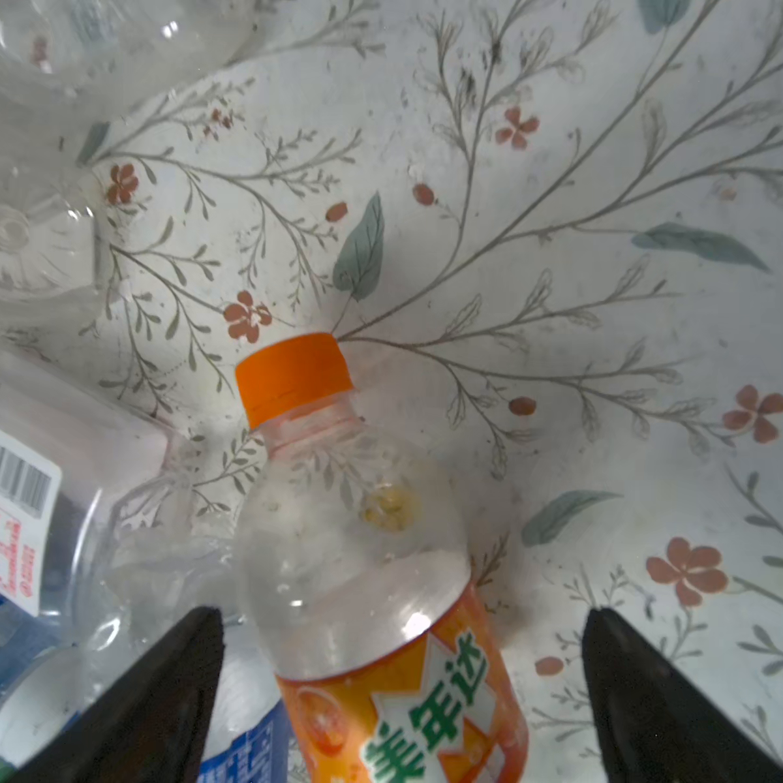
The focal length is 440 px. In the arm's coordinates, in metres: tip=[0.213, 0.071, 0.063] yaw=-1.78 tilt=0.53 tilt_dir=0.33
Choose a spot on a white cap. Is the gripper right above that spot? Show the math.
White cap: at (41, 705)
Where the gripper would land: (401, 623)
Error right in the picture ≈ -0.127 m
Error up in the picture ≈ -0.051 m
Picture right, in the arm's axes = (cos(yaw), sin(yaw)) = (cos(-1.78), sin(-1.78)) = (-0.208, -0.978)
Picture up, in the arm's axes = (-sin(yaw), cos(yaw)) = (0.978, -0.208)
Move = error right × picture right + error up × picture up = -0.127 × (-0.208, -0.978) + (-0.051) × (0.978, -0.208) = (-0.023, 0.135) m
Goal = tip + move = (0.213, 0.071) + (-0.023, 0.135) = (0.190, 0.206) m
Distance to move = √((-0.023)² + 0.135²) = 0.137 m
Lined up (within 0.02 m)? 0.137 ≥ 0.02, so no
